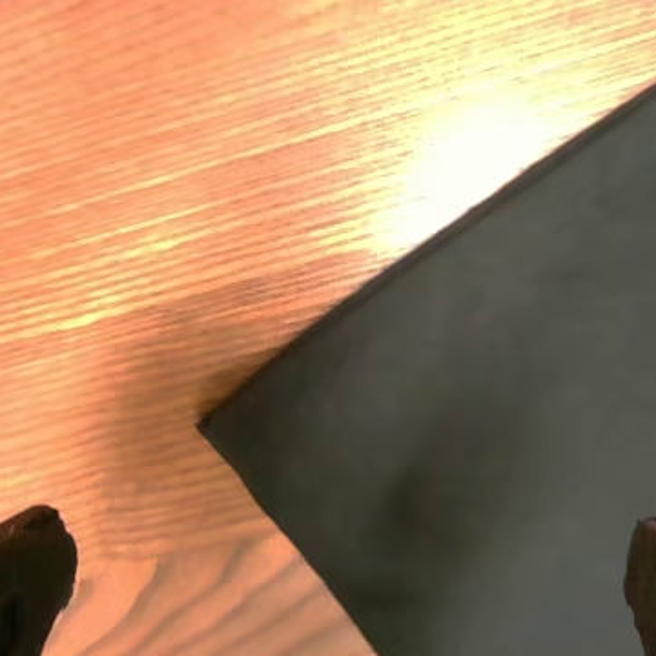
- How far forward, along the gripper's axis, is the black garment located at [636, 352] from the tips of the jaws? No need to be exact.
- 11cm
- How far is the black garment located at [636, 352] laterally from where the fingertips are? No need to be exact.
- right 10cm
